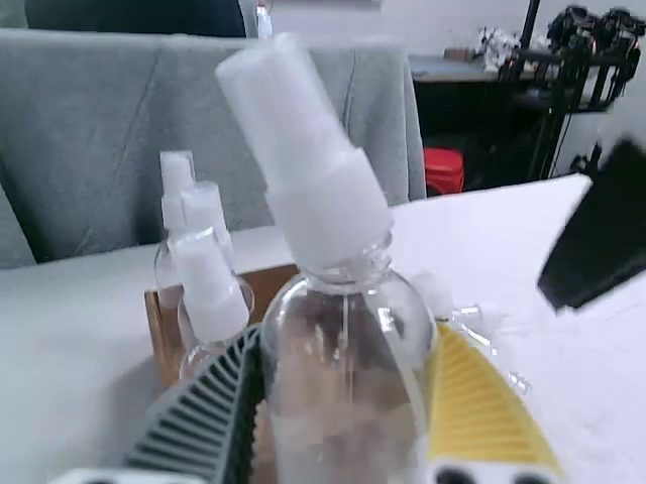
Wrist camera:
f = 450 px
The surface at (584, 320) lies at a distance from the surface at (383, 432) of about 333 mm.
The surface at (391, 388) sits 144 mm from the camera.
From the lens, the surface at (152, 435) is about 117 mm away.
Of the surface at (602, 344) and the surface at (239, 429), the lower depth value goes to the surface at (239, 429).
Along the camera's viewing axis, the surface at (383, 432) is 148 mm out.
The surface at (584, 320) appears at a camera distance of 405 mm.
